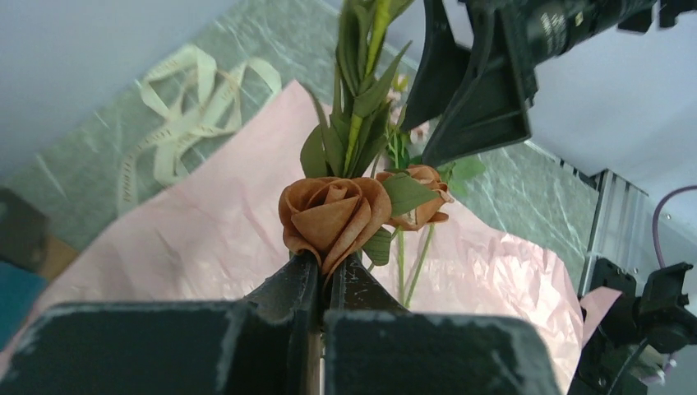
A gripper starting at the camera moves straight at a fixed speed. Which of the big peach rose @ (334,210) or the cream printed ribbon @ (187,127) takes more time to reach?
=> The cream printed ribbon.
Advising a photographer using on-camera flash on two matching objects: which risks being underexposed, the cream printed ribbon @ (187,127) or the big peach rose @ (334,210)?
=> The cream printed ribbon.
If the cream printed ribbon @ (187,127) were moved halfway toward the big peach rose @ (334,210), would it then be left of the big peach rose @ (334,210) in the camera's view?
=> Yes.
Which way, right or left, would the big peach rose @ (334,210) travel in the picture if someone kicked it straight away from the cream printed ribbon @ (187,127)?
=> Right.
